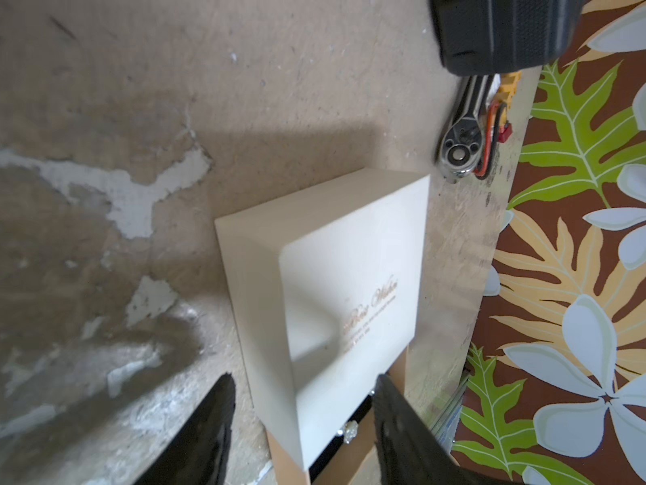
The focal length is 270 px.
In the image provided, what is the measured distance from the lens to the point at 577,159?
0.475 meters

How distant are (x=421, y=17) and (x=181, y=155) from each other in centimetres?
16.0

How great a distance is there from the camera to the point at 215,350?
10.5 centimetres

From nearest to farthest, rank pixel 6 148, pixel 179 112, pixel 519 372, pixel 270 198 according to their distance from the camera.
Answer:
pixel 6 148 → pixel 179 112 → pixel 270 198 → pixel 519 372

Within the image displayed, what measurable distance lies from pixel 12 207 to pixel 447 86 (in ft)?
0.792

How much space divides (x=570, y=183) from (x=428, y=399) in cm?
41.1

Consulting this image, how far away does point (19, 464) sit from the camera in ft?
0.222

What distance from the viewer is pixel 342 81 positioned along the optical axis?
123 millimetres

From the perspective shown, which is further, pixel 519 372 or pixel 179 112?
pixel 519 372

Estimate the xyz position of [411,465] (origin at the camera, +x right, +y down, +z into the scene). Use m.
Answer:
(0.021, 0.050, 0.067)

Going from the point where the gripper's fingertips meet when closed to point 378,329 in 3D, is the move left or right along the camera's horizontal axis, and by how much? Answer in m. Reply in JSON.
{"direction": "right", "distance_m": 0.031}

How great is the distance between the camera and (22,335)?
62 mm

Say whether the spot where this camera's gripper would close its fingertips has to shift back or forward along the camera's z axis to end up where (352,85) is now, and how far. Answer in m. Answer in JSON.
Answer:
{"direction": "forward", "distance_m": 0.033}

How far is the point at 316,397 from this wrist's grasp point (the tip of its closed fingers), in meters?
0.007

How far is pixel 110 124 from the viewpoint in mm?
66

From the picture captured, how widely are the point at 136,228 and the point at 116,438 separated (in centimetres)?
6.6

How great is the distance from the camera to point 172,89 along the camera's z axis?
74 millimetres

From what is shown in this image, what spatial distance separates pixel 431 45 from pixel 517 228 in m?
0.471

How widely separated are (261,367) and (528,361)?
0.602 m

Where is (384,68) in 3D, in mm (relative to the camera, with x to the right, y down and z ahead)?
(32, -85, 144)

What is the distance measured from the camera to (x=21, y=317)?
0.061 metres

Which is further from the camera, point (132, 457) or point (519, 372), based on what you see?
point (519, 372)

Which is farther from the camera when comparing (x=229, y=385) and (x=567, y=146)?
(x=567, y=146)

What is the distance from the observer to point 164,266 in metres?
0.084

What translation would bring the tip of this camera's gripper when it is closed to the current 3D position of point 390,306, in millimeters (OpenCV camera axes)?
(36, -21, 33)

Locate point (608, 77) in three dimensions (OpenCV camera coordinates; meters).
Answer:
(0.445, -0.241, 0.448)

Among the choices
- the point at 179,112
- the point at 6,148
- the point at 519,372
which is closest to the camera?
the point at 6,148
